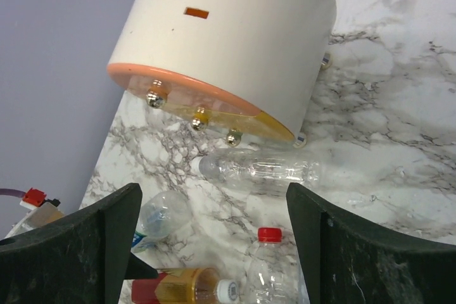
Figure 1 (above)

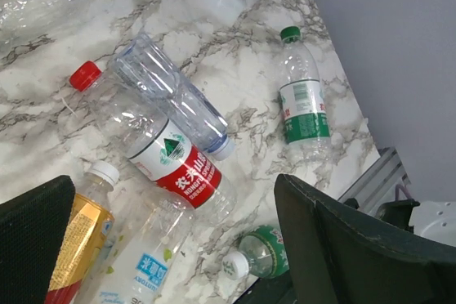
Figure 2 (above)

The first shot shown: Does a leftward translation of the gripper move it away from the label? No.
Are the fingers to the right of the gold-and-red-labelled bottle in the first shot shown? Yes.
